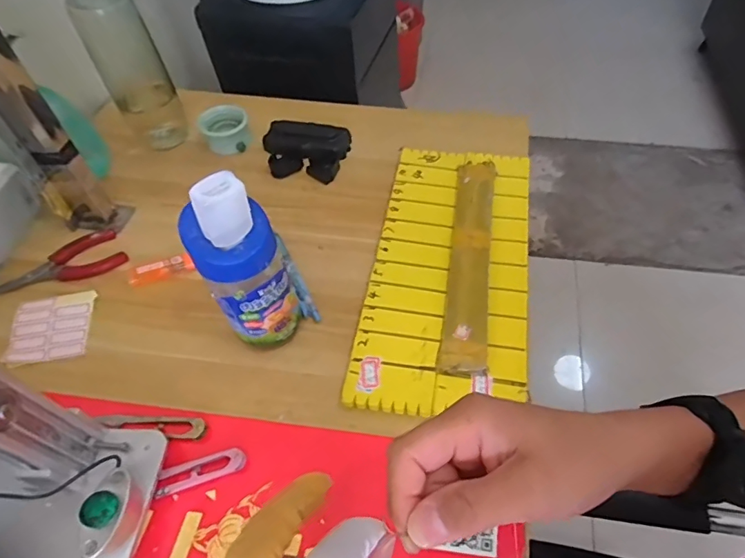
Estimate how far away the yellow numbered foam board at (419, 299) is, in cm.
51.6
